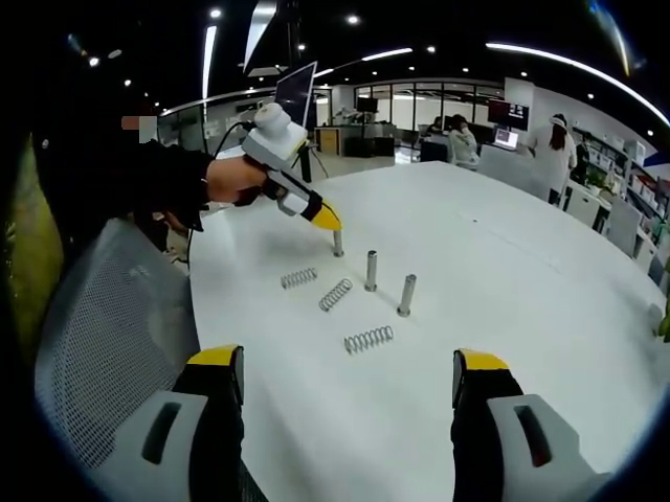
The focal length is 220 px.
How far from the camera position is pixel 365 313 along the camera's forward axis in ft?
0.879

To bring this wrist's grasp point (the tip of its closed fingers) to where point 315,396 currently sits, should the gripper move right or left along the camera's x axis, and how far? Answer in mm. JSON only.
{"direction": "left", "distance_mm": 31}

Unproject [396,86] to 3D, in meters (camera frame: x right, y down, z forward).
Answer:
(1.443, -4.675, 4.697)

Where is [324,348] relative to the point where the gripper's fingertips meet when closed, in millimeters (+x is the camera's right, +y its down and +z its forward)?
(-26, 41, 102)

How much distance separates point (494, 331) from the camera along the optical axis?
0.224 meters

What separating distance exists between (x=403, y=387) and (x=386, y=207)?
0.427 m

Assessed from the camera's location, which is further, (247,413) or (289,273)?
(289,273)

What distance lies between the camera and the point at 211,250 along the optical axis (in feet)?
1.307

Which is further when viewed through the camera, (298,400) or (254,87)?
(254,87)

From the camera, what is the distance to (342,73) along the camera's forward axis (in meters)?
4.681

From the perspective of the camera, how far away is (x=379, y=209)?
0.517m

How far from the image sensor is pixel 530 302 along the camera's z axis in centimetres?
25.1

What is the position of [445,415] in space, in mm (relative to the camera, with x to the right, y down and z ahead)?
(95, 151, 152)

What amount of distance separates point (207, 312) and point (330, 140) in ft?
16.325

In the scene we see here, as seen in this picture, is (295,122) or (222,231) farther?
(295,122)

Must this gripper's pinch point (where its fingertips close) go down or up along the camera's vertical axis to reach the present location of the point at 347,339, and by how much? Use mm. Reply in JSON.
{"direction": "down", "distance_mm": 32}

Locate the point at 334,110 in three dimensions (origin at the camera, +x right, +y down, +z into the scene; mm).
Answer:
(-268, -4118, 5328)

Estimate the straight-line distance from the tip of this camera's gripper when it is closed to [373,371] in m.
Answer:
0.098

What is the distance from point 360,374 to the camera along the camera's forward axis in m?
0.200

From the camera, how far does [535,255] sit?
348 mm

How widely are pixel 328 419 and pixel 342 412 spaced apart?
0.61 inches

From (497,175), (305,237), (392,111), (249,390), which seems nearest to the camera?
(249,390)

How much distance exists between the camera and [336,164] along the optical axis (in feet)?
13.367

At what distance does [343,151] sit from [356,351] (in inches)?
191.13

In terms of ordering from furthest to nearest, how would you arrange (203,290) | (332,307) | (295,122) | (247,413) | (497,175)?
(497,175) → (295,122) → (203,290) → (332,307) → (247,413)

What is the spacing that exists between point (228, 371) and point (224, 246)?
0.389 metres

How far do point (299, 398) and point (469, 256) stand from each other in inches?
13.71
